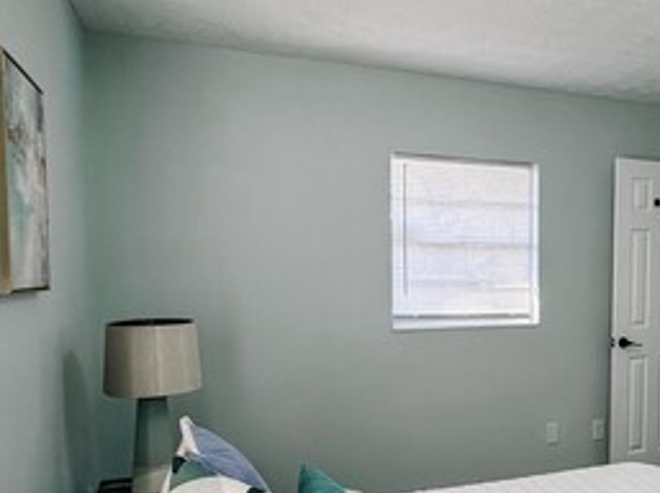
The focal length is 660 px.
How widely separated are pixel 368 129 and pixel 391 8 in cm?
89

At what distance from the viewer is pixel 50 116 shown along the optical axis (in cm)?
269

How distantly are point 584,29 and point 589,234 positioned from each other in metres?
1.44

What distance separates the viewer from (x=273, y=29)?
324cm

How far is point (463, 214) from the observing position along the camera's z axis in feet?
12.4

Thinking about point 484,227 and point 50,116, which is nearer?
point 50,116

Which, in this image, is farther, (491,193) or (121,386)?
(491,193)

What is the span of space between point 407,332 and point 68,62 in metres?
1.94

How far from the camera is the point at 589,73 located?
136 inches

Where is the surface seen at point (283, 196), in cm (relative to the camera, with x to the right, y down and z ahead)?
(-17, -24, 359)

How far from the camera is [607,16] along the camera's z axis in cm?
267

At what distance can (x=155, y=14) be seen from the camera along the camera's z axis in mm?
3199

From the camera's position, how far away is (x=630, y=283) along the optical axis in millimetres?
3832

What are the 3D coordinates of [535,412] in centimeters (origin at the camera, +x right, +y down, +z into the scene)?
(126, 101, 376)

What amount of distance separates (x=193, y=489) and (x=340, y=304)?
2.01m

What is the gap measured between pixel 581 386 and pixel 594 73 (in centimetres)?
187

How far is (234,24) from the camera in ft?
10.6

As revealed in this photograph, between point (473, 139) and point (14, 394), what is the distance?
2596 millimetres

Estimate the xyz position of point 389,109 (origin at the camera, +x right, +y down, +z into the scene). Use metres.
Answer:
(0.37, -0.73, 3.68)

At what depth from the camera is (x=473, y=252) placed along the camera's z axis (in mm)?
3792

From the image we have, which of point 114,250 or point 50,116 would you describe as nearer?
point 50,116
